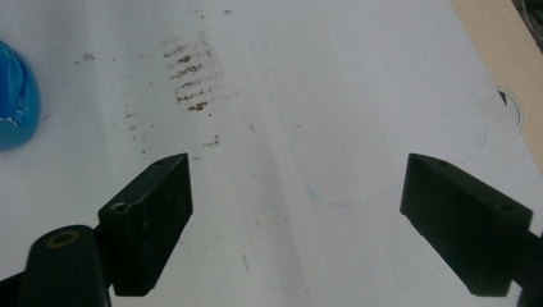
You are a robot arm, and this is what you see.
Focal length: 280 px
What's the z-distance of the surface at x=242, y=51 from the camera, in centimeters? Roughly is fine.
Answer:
The surface at x=242, y=51 sits about 25 centimeters away.
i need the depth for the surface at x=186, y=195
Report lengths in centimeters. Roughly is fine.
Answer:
Depth: 10 centimeters.
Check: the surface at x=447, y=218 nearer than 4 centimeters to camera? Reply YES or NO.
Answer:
NO.
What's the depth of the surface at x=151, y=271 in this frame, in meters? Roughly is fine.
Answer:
That's 0.07 meters.
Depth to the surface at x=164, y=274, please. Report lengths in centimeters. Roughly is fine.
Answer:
Roughly 20 centimeters from the viewpoint.
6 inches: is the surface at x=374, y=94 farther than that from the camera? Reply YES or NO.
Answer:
YES.
